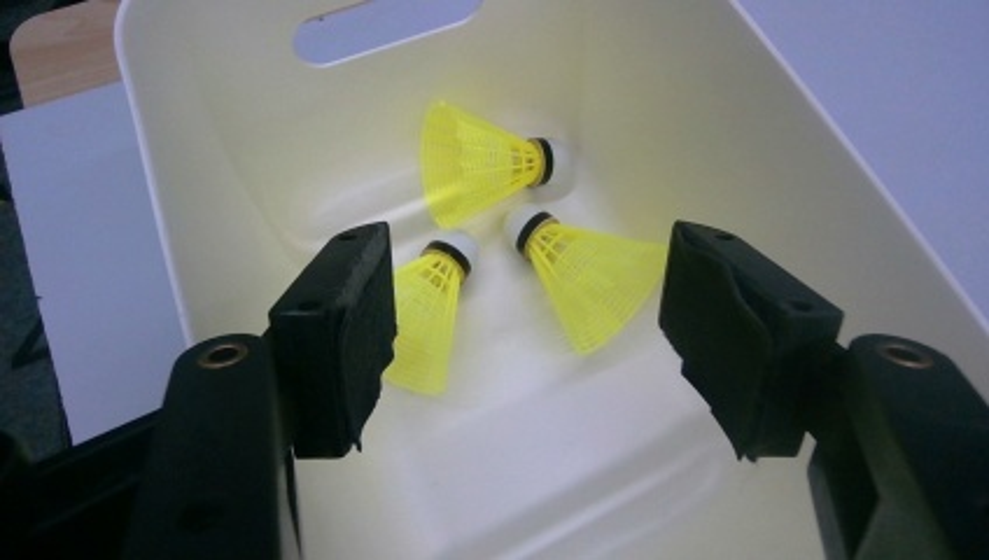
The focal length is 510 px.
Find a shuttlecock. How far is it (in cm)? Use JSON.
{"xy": [430, 278], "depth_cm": 23.8}
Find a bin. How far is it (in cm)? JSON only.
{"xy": [565, 460], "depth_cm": 25.1}
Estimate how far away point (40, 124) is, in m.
0.30
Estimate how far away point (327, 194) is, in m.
0.28
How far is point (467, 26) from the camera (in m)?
0.23
